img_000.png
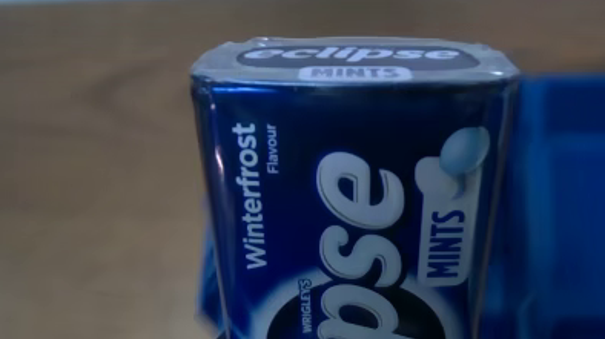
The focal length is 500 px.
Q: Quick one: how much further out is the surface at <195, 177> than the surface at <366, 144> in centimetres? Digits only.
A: 36.2
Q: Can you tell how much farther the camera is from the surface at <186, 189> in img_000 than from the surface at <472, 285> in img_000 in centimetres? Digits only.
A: 35.3
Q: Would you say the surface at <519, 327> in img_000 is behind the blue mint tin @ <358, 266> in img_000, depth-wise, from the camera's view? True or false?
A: true
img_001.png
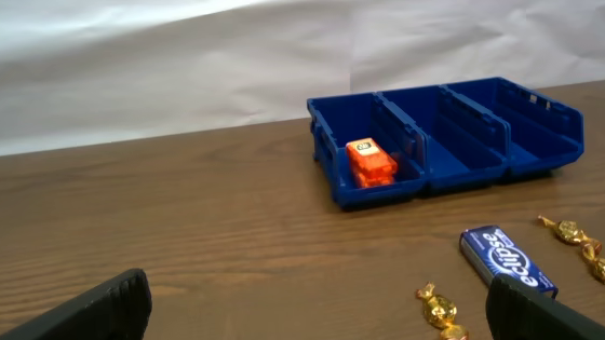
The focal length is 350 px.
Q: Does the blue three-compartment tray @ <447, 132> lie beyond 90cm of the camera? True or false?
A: false
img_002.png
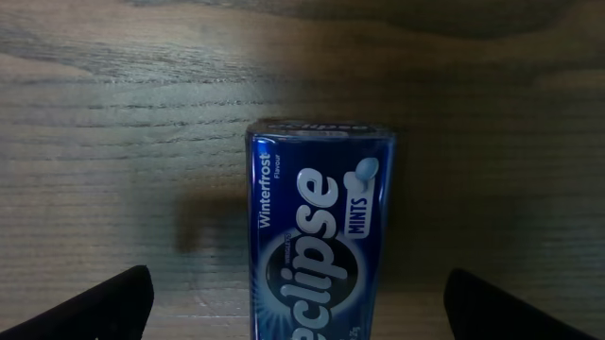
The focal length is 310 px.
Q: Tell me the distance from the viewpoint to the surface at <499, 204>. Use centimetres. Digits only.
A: 11.0
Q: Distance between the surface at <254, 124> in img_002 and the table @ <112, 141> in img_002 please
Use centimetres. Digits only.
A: 4.6
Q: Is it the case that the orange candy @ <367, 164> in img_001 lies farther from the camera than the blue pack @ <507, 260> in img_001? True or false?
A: true
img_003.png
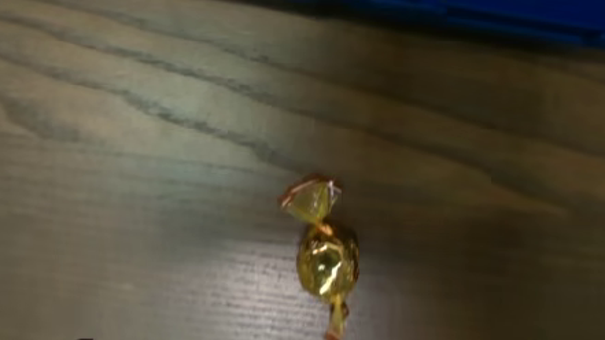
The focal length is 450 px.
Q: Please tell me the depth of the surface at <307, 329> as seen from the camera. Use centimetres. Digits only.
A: 17.2
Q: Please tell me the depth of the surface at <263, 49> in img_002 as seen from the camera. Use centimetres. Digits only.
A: 9.3
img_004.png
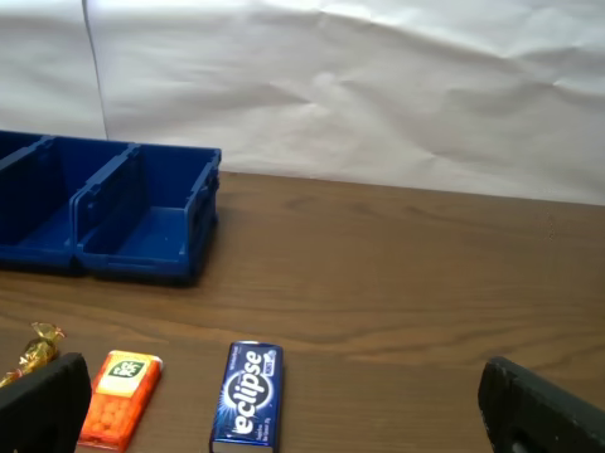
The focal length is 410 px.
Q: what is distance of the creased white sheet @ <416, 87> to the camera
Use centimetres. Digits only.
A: 55.1
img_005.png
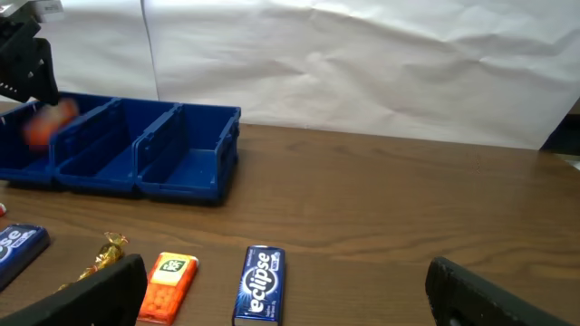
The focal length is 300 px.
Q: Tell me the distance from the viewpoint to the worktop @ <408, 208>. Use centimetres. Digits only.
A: 41.3
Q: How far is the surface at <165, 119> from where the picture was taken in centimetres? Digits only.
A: 40.8
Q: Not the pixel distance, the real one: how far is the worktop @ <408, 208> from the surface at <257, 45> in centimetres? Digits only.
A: 37.8
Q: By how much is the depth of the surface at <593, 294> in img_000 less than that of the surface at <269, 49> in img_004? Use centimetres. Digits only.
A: 20.6
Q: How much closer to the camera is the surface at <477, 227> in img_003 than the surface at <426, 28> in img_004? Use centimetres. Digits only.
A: 34.7
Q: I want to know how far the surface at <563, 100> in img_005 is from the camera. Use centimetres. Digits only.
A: 56.2
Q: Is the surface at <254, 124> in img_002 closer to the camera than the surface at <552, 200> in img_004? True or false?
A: true
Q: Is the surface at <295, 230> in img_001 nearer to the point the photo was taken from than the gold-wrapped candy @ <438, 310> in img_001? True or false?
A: false
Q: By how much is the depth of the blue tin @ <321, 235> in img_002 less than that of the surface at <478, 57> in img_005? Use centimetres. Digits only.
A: 44.2
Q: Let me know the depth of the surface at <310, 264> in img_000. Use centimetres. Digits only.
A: 6.5
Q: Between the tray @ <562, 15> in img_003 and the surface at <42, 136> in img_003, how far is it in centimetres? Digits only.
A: 17.6
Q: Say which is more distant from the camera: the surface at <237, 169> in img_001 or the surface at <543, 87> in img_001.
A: surface at <543, 87> in img_001
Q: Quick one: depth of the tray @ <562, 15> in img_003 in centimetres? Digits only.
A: 12.8
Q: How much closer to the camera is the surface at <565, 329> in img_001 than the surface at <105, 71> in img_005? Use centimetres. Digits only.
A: 51.6
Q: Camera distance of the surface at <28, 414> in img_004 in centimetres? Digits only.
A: 7.3
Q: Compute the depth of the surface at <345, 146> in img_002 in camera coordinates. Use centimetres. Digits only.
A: 7.9
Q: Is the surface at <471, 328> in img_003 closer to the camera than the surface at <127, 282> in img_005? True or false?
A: false
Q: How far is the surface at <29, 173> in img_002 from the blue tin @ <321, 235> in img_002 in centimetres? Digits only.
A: 9.7
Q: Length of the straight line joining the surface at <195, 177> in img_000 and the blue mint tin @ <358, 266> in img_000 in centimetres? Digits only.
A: 36.8
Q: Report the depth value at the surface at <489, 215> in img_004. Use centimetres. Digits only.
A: 57.7
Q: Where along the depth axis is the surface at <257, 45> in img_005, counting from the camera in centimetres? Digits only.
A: 53.8
